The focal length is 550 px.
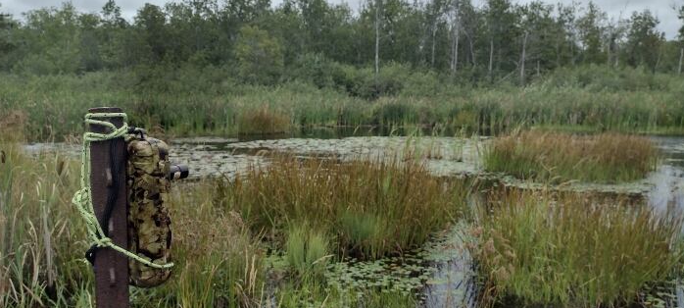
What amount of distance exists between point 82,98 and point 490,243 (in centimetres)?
1594

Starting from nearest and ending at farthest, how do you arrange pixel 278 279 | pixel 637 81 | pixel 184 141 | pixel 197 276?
pixel 197 276 < pixel 278 279 < pixel 184 141 < pixel 637 81

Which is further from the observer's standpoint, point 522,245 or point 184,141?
point 184,141

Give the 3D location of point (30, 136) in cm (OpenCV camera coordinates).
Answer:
(-638, -35, 1130)

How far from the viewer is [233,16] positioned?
133 ft

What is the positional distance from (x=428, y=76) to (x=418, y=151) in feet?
95.5

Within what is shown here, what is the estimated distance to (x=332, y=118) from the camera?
18.3 m

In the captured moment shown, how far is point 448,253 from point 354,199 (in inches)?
36.6

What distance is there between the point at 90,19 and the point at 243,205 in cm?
5598

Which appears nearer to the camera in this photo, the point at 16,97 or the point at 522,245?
the point at 522,245

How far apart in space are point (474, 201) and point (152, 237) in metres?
4.59

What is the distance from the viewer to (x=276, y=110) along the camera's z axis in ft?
54.0

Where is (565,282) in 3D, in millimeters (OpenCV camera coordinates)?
(1488, 856, 3655)

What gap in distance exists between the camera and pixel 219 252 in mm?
3391

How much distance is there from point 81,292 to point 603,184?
7.04m

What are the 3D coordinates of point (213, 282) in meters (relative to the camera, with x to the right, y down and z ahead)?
(-0.78, 0.77, 3.32)

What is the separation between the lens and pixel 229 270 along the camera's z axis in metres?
3.32

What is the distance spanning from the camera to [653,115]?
1644 cm

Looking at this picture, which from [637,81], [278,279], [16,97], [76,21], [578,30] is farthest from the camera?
[76,21]

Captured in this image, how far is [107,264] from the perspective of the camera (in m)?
1.82

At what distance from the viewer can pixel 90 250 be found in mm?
1801

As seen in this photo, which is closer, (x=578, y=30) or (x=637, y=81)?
(x=637, y=81)

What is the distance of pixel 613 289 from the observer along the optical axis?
3.65m
